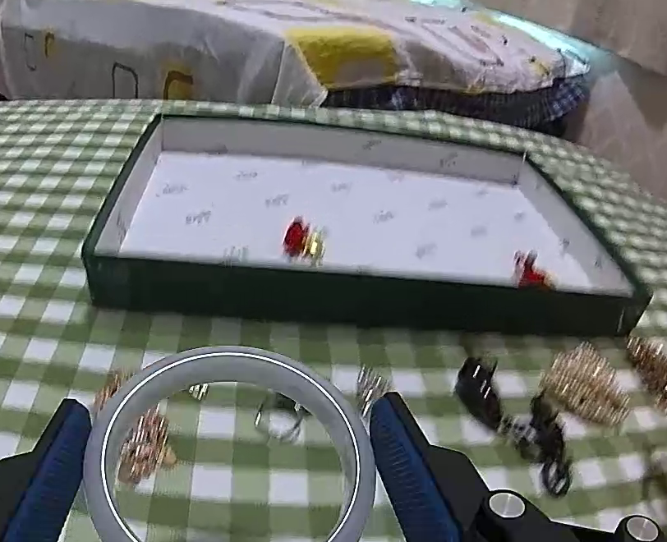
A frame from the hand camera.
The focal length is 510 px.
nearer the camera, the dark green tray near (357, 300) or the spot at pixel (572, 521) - the spot at pixel (572, 521)
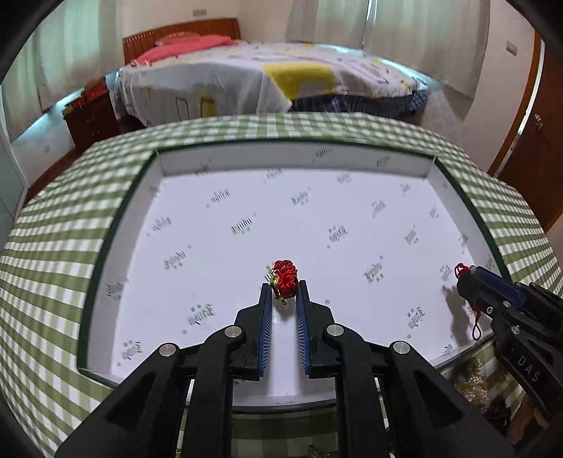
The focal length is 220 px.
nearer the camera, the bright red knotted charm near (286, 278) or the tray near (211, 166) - the bright red knotted charm
